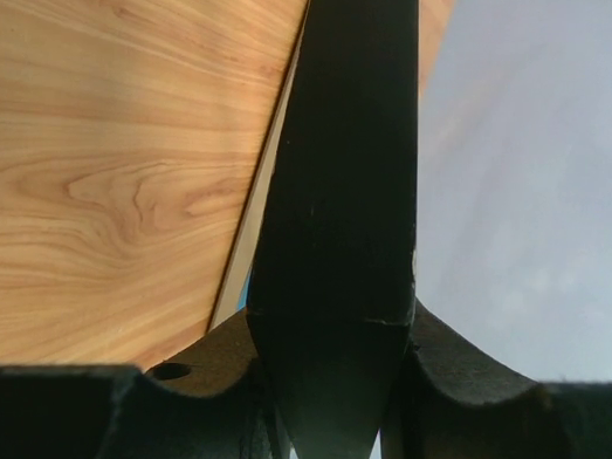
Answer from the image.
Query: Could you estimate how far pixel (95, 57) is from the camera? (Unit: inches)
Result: 7 inches
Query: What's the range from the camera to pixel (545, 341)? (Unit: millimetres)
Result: 809 millimetres
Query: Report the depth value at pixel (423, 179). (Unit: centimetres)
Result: 84 centimetres
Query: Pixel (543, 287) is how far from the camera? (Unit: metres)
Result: 0.79 metres
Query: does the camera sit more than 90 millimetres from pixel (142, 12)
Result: Yes
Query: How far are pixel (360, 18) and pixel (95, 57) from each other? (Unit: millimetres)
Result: 130 millimetres
